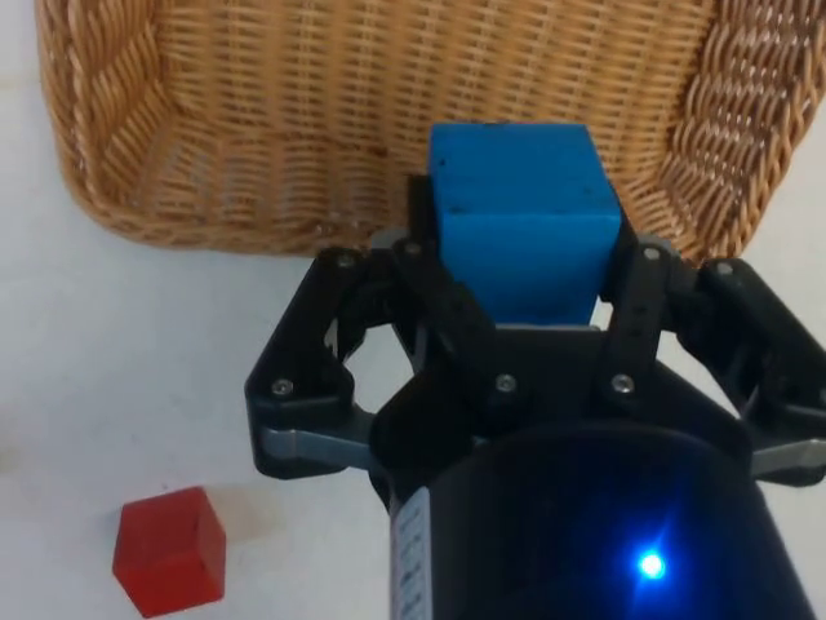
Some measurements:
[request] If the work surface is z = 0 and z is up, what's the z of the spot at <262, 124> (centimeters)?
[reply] 1.5 cm.
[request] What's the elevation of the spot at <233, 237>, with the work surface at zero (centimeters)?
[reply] 6.3 cm.
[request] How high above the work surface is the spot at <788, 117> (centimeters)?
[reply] 6.6 cm.
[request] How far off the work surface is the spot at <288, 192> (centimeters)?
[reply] 4.1 cm.
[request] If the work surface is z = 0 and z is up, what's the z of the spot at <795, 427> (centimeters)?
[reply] 25.5 cm.
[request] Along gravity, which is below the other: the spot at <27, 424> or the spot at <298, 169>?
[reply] The spot at <27, 424>.
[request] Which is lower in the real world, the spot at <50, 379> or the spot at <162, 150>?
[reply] The spot at <50, 379>.
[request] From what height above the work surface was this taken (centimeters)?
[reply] 35.1 cm.
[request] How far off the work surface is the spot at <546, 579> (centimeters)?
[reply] 29.1 cm.
